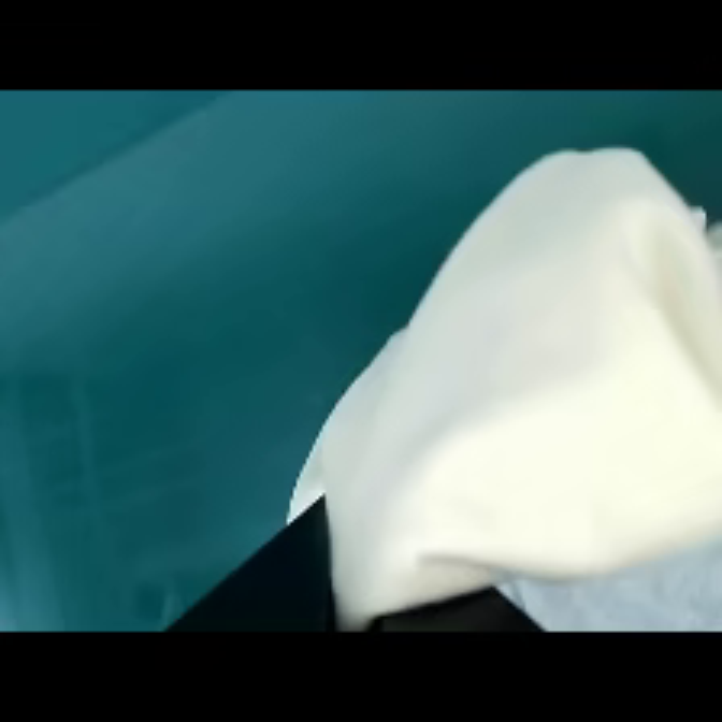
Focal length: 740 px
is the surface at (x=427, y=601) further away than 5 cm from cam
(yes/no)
yes
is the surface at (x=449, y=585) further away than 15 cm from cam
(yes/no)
no
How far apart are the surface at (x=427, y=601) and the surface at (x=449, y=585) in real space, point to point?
0.2 in
